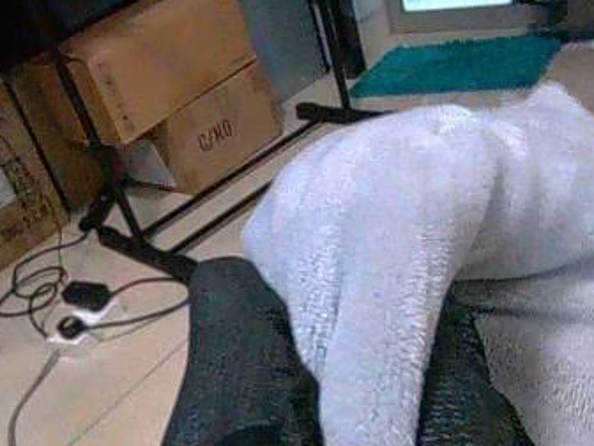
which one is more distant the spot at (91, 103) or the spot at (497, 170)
the spot at (91, 103)

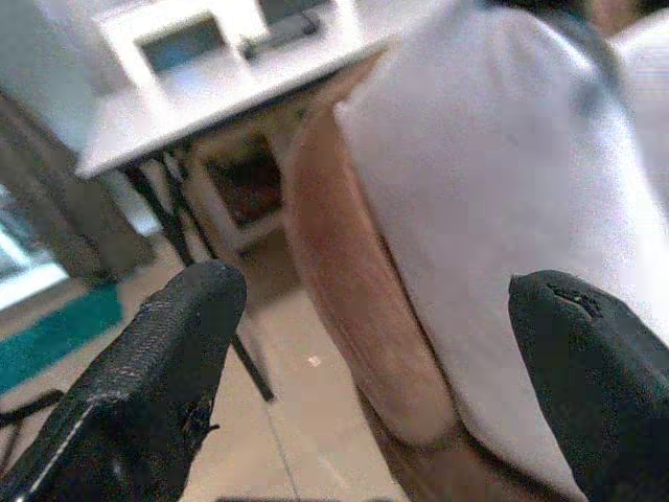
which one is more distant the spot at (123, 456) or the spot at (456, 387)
the spot at (456, 387)

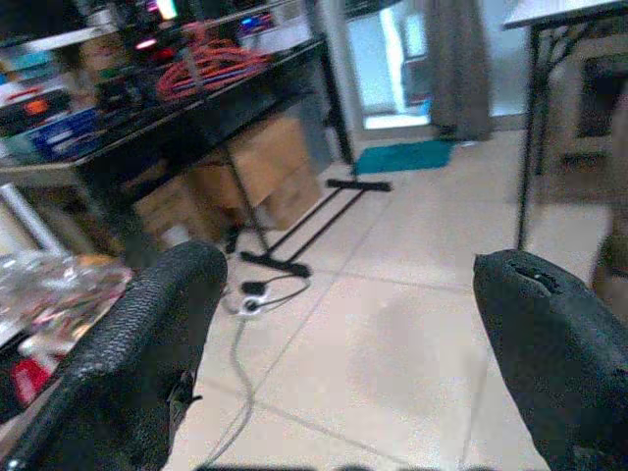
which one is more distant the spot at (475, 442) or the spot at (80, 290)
the spot at (80, 290)

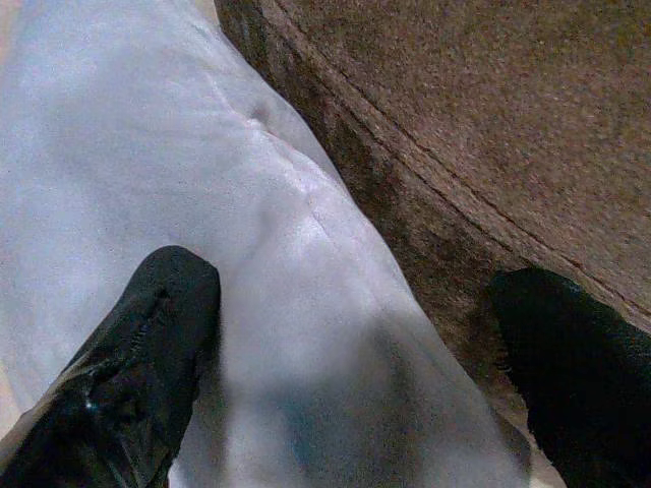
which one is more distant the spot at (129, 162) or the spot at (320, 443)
the spot at (129, 162)

